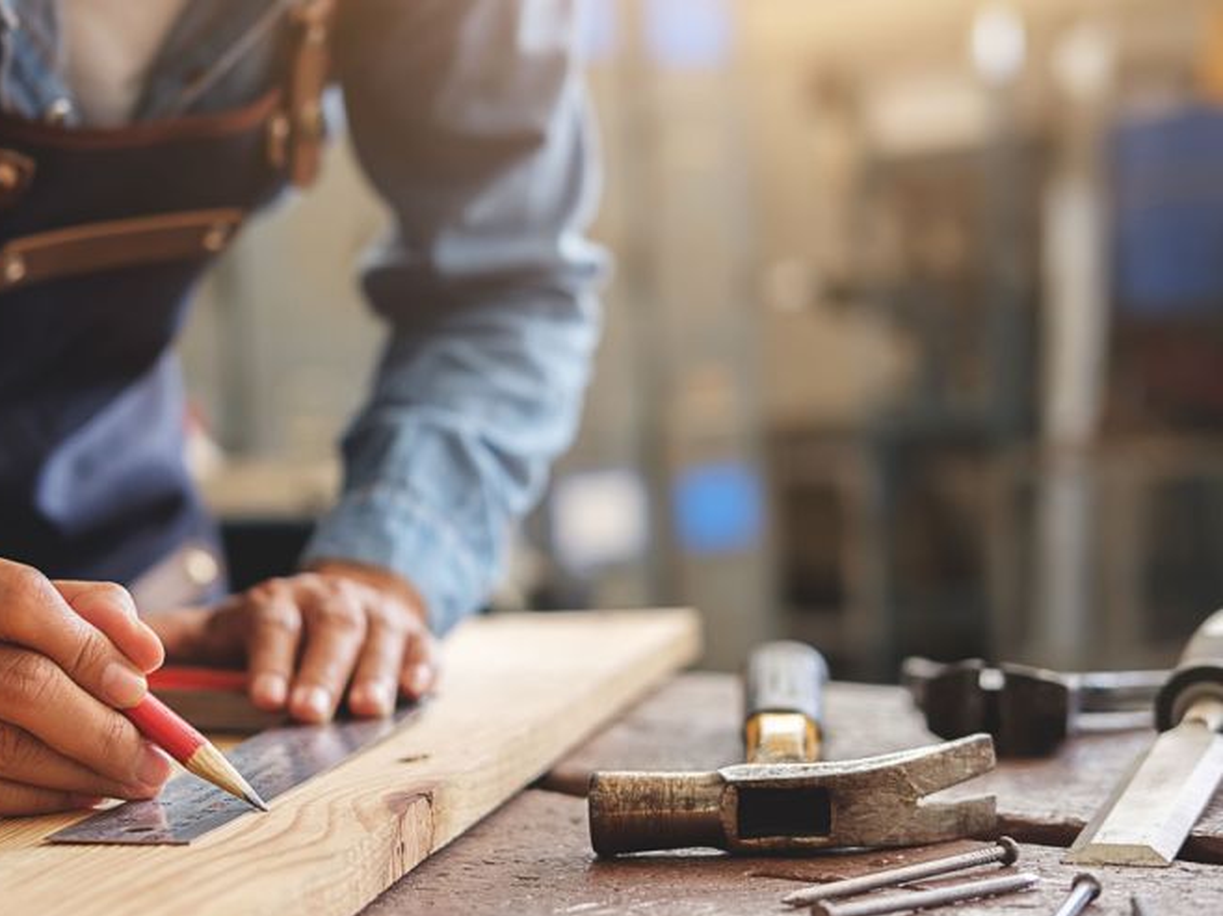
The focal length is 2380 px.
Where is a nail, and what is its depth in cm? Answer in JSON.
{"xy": [907, 874], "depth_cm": 64.1}
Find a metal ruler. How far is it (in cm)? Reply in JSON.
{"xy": [214, 803], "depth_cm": 69.1}
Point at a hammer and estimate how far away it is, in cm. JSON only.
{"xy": [792, 781], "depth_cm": 66.7}
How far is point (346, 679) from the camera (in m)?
0.820
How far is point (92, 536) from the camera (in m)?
0.974
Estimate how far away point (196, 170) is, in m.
0.927
